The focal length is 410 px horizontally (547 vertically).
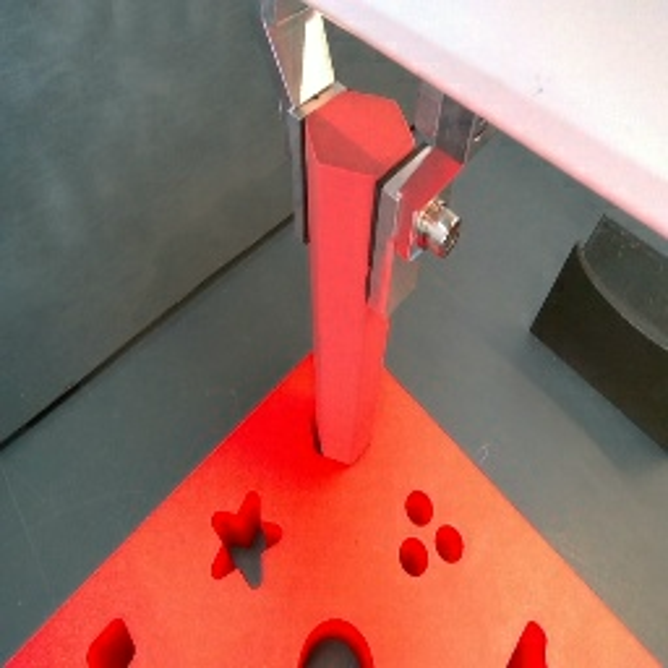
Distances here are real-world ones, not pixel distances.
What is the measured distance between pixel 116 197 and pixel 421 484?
0.270m

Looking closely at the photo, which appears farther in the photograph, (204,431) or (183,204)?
(183,204)

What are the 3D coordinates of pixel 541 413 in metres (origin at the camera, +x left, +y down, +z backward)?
(-0.164, 0.044, -0.309)

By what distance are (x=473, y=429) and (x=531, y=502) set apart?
5.2 cm

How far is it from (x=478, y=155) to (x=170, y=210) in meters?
0.329

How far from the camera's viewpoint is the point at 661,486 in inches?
11.22

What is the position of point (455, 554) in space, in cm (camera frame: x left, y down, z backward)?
(-7.1, 9.0, -22.4)

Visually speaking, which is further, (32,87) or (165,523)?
(32,87)

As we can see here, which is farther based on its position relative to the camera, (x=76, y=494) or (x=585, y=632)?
(x=76, y=494)

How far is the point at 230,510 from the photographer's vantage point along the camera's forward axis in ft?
0.722

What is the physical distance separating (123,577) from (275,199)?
26.2 centimetres

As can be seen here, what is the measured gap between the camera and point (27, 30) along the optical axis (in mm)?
276

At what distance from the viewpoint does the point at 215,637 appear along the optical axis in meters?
0.192

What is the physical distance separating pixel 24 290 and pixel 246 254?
0.168 m

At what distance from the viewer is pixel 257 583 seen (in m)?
0.245

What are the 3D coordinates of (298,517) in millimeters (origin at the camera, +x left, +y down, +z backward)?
(15, 73, -219)

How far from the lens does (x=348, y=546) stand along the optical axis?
213 millimetres

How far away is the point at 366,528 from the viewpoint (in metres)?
0.218

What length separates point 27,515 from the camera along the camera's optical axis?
0.264m

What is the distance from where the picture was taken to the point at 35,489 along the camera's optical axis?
0.271 m

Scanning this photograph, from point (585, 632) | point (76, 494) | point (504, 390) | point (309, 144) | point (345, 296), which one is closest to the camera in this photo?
point (309, 144)

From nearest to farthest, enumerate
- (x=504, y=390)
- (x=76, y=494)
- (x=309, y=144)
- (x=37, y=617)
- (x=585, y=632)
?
1. (x=309, y=144)
2. (x=585, y=632)
3. (x=37, y=617)
4. (x=76, y=494)
5. (x=504, y=390)

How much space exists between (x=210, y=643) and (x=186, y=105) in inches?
11.60
